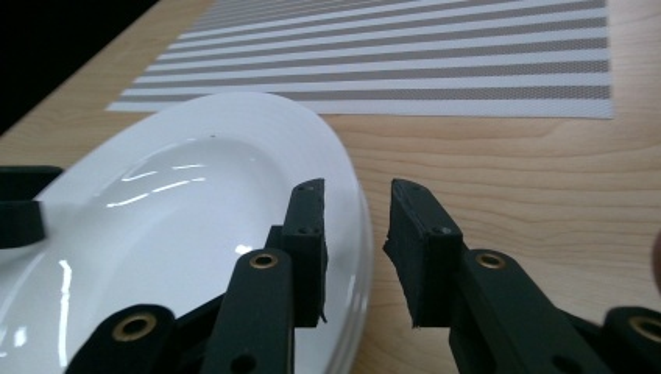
(1) Tell me the distance from the viewpoint to the spot at (147, 127).
A. 21.4 cm
B. 12.9 cm
Solution: A
(2) How far off is the spot at (611, 59) from whoever took this picture?
A. 19.4 cm
B. 36.6 cm
Solution: A
(3) Estimate the distance from the camera to the spot at (119, 125).
A. 18.7 cm
B. 65.1 cm
C. 34.9 cm
Solution: C
(4) Let me know the depth of the spot at (292, 64).
A. 19.2 cm
B. 30.9 cm
C. 79.4 cm
D. 49.5 cm
Solution: B
(5) Tell me how much more distant the spot at (424, 30) is than the spot at (242, 172).
A. 13.3 cm
B. 8.3 cm
C. 21.3 cm
D. 5.1 cm
Solution: B
(6) Checking: how far is the spot at (84, 112) from my camera right now?
A. 40.0 cm
B. 18.5 cm
Solution: A
(7) Measure the straight-line distance from the spot at (147, 127) to the spot at (611, 59).
A. 19.4 cm
B. 28.1 cm
Solution: B
